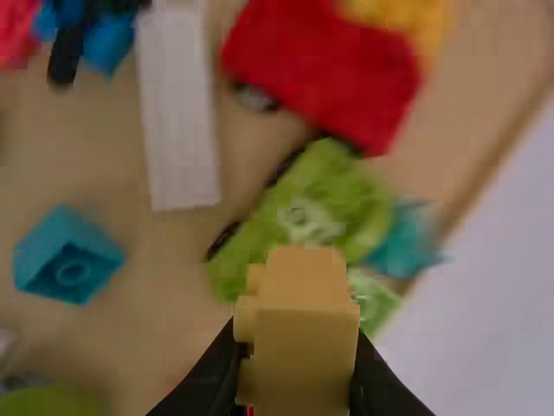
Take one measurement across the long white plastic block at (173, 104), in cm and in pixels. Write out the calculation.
True span ≈ 3.4 cm
Edges: (141, 107), (213, 101)
Span in the image = √((213 - 141)² + (107 - 101)²) = 72 px
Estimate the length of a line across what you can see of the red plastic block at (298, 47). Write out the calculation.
True span ≈ 9.0 cm
Edges: (239, 14), (407, 107)
Span in the image = √((407 - 239)² + (107 - 14)²) = 192 px
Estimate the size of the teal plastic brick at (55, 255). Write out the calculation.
True span ≈ 4.6 cm
Edges: (29, 231), (97, 292)
Span in the image = √((97 - 29)² + (292 - 231)²) = 91 px
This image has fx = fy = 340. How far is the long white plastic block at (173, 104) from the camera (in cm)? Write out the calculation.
Distance from the camera = focal length · true span / span in the image = 340 · 3.4 / 72 = 16.1 cm
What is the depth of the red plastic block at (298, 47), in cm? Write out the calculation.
Distance from the camera = focal length · true span / span in the image = 340 · 9.0 / 192 = 15.9 cm
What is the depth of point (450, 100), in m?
0.19
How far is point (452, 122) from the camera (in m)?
0.19
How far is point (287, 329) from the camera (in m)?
0.06
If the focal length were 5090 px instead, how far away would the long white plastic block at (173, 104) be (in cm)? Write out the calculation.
Distance from the camera = focal length · true span / span in the image = 5090 · 3.4 / 72 = 240.4 cm
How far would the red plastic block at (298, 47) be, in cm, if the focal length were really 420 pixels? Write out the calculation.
Distance from the camera = focal length · true span / span in the image = 420 · 9.0 / 192 = 19.7 cm
